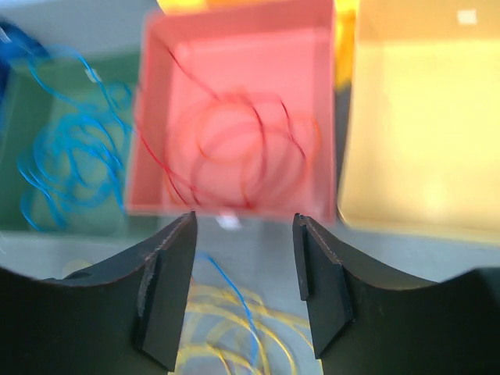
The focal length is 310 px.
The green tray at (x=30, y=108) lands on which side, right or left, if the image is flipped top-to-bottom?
left
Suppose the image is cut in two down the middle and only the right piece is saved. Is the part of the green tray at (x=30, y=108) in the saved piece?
no
